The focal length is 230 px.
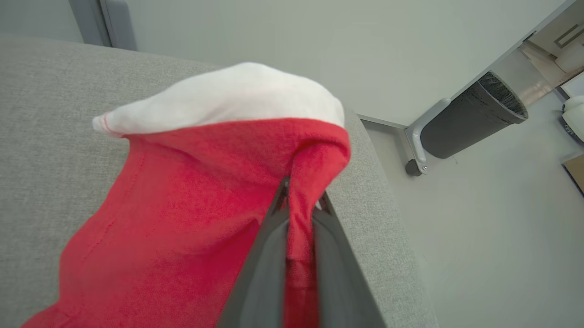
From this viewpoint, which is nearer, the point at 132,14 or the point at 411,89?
the point at 132,14

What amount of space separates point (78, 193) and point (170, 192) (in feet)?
0.252

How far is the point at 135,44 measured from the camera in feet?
1.766

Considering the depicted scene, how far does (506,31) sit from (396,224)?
720 mm

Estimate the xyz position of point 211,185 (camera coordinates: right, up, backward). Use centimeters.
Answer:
(-4.9, -1.4, -13.7)

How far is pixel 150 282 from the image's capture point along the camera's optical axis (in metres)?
0.120

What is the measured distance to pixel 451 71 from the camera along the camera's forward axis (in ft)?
2.302

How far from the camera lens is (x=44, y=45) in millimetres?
211

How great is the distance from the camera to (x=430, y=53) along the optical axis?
0.644 meters

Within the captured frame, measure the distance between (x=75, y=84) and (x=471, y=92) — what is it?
101.0cm

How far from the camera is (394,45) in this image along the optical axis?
61.8 cm

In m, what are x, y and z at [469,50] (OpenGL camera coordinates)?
(0.523, 0.332, -0.640)

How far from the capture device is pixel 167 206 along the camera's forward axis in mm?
134

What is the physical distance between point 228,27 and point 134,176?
1.709ft

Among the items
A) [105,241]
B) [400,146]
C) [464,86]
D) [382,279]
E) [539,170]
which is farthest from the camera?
[539,170]

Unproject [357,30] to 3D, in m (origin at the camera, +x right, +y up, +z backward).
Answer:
(0.173, 0.344, -0.579)

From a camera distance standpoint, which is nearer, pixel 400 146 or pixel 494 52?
pixel 494 52

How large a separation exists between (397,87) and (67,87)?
0.804m

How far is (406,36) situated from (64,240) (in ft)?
2.485

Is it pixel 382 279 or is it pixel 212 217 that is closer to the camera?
pixel 212 217

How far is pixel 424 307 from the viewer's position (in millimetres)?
217

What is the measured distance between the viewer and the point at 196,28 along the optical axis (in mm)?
529

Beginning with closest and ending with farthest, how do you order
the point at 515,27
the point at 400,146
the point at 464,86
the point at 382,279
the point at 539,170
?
the point at 382,279
the point at 515,27
the point at 464,86
the point at 400,146
the point at 539,170
